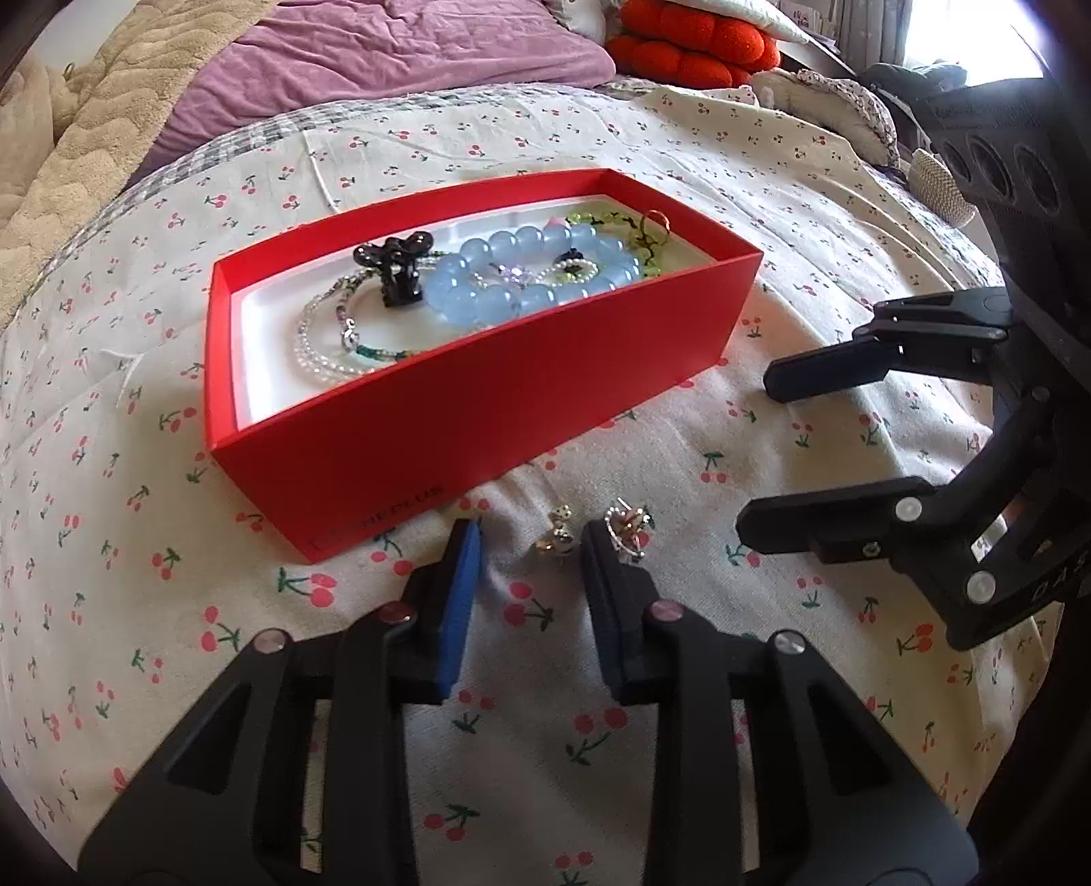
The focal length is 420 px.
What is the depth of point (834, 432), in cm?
13.5
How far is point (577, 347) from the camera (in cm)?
10.6
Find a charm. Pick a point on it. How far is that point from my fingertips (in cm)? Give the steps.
Where the fingertips would meet: pixel (526, 538), depth ≈ 13.1 cm
Charm: pixel (558, 542), depth ≈ 11.7 cm
Forward = object depth - fingertip depth = 11.7 - 13.1 = -1.4 cm
Right of the fingertips ≈ 0.9 cm
Down from the fingertips ≈ -0.2 cm
Distance = √(forward² + right² + down²) = √((-1.4)² + 0.9² + (-0.2)²) = 1.7 cm
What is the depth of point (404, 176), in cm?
26.3
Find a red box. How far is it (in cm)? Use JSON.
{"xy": [335, 469], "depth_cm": 8.7}
